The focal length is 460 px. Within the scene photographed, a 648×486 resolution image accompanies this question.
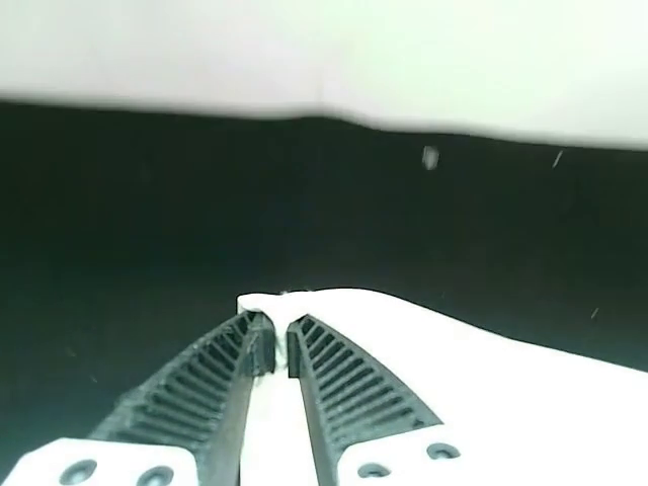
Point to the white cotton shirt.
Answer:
[486,385]

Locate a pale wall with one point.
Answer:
[324,51]

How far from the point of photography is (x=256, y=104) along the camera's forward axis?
9.03 inches

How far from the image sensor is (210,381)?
0.096 m

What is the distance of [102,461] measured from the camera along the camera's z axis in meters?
0.070

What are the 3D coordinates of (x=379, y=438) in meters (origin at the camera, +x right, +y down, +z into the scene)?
(0.012, 0.036, 0.081)

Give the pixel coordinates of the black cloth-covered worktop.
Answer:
(203,203)

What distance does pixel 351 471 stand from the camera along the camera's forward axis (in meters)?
0.073

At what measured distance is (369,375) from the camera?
98 millimetres

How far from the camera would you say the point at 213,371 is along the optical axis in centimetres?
9.9

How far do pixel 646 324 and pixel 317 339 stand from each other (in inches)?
5.63

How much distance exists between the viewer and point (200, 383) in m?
0.094

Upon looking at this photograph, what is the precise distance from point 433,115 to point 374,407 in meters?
0.172

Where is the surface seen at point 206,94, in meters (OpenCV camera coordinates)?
(-0.053, -0.070, 0.229)

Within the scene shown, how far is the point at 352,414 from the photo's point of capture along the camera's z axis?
0.288ft

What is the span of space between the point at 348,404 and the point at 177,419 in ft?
0.106
